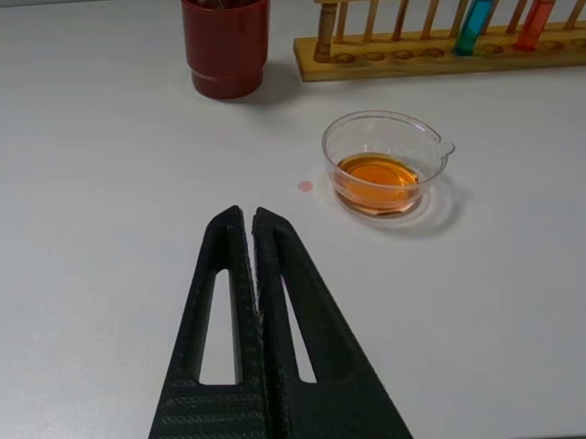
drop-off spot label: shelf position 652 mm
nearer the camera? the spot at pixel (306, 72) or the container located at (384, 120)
container located at (384, 120)
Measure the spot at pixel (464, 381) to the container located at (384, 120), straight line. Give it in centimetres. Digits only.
21.5
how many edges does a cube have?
a cube has 12 edges.
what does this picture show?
a black gripper over a white tabletop with a glass dish of orange liquid, a dark red pot and a wooden rack holding colored tubes.
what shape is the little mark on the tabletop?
a round dot
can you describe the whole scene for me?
a black two-fingered gripper reaches over a white surface toward a clear glass dish holding some orange liquid. behind it there's a dark red pot and a wooden rack with a blue tube and a red tube in it. there's also a small pinkish dot on the surface near the dish.
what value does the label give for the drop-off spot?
the label gives 652 mm.
